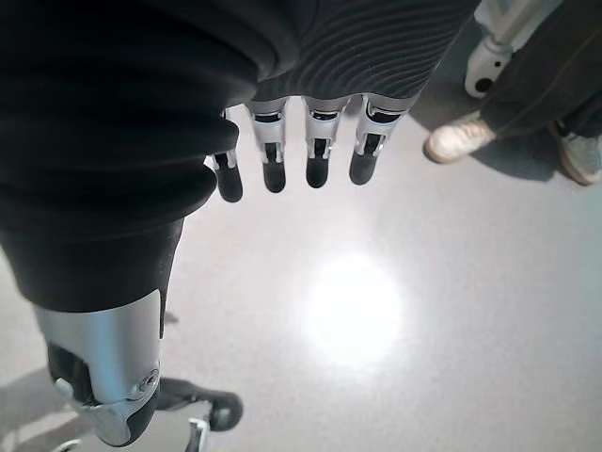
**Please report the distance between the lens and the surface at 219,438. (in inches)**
Roughly 19.3in.

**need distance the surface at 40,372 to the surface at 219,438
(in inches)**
Close to 12.7in.

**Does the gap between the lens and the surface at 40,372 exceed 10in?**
Yes

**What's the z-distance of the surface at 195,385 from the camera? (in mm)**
It's 504mm away.

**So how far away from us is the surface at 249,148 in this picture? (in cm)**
Close to 58.4cm.

